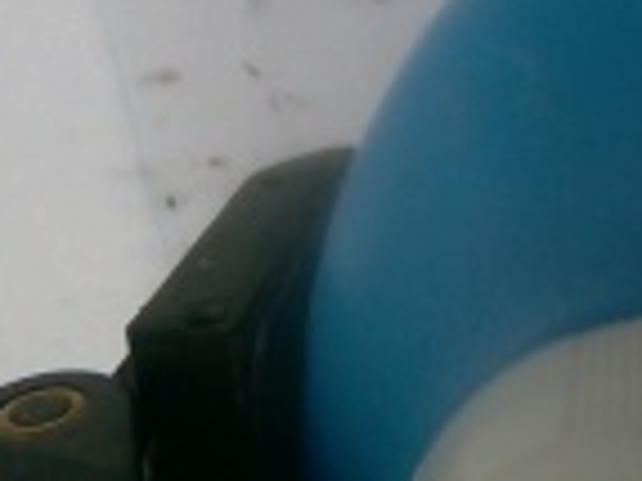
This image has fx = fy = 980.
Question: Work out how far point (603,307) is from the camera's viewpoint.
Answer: approx. 0.06 metres

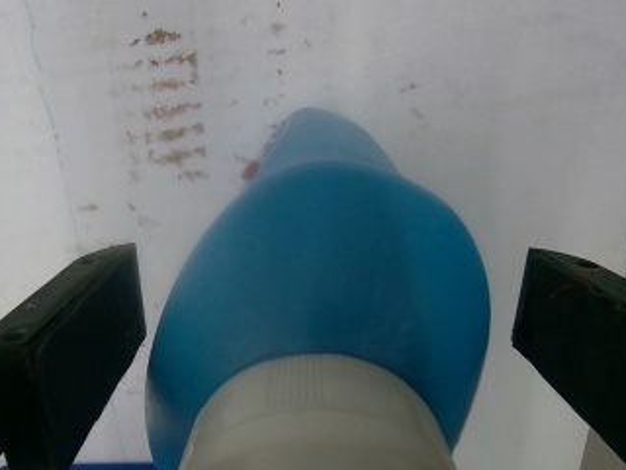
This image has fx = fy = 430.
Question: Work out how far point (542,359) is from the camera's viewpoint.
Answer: approx. 0.09 metres

